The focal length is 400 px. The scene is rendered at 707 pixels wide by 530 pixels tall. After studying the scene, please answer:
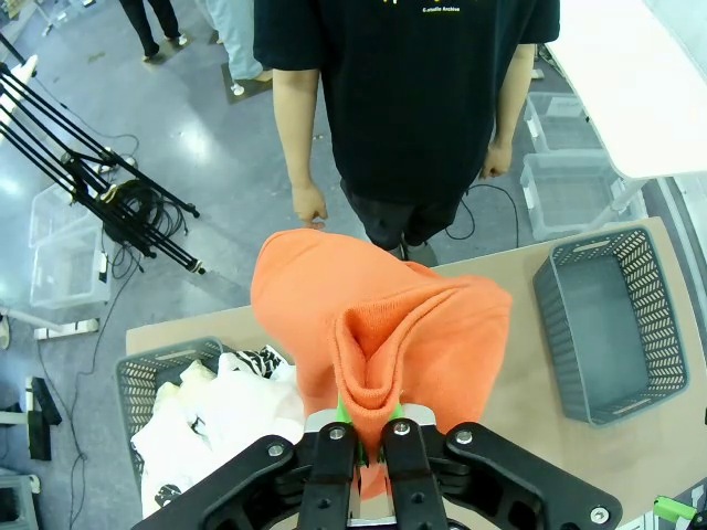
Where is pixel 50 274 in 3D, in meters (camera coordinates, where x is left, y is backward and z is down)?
(1.699, -1.802, 0.049)

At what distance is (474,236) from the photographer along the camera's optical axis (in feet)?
5.43

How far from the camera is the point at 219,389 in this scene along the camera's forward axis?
0.55m

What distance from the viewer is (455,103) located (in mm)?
608

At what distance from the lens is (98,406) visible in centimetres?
158.9

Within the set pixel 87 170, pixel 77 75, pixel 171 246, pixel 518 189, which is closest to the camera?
pixel 87 170

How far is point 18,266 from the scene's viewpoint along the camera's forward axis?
76.76 inches

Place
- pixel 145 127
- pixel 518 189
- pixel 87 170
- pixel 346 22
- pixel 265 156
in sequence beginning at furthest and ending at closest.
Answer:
pixel 145 127 → pixel 265 156 → pixel 518 189 → pixel 87 170 → pixel 346 22

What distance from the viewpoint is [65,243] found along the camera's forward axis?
5.922 feet

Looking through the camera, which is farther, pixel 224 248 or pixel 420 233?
pixel 224 248

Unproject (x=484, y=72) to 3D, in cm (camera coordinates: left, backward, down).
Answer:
(-20.9, -56.0, -30.6)

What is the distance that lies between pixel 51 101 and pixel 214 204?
2.14 metres

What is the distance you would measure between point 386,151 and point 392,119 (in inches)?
3.38

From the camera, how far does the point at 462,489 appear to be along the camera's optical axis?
0.311 ft

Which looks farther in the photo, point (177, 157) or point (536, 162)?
point (177, 157)

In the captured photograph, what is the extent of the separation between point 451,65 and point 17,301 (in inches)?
105.01

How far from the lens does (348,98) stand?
0.61m

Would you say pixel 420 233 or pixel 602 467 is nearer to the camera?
pixel 602 467

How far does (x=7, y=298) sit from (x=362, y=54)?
267.8cm

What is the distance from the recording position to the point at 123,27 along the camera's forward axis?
8.400 ft

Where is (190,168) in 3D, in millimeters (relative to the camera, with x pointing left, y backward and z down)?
(842, -1935, -508)

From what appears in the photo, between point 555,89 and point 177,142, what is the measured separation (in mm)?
2117

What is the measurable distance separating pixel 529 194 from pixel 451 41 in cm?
125.3
